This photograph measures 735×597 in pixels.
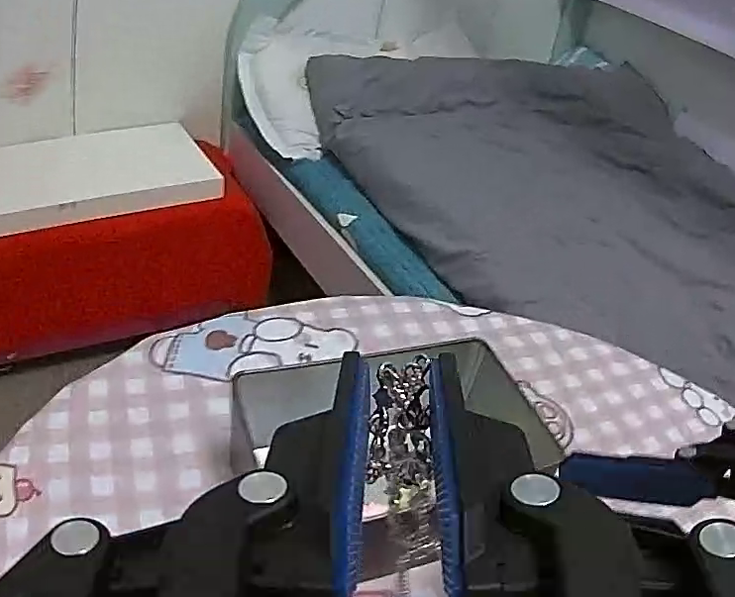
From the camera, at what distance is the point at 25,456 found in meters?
0.294

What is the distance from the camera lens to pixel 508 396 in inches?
12.22

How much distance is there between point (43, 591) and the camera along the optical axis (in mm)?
60

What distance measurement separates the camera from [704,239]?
40.84 inches

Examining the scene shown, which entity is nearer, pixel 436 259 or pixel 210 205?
pixel 436 259

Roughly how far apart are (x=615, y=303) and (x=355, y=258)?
44.1cm

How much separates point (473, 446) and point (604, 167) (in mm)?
1268

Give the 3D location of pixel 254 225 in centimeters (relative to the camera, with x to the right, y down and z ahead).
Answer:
(-23.5, -14.9, 124.7)

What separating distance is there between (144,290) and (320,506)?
118.6 cm

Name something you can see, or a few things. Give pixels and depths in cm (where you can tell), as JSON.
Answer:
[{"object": "pink checked tablecloth", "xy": [79, 451], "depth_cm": 30.7}, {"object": "silver chain", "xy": [401, 432]}]

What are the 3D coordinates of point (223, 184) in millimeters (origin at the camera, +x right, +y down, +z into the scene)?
(-295, -227, 1211)

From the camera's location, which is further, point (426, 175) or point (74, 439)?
point (426, 175)

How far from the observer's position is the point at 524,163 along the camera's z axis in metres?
1.172

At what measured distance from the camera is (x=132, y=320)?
1.202 meters

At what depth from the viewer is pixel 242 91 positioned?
51.04 inches

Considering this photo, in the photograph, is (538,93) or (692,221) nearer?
(692,221)

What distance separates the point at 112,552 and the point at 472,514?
0.048 m

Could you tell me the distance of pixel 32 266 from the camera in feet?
3.299
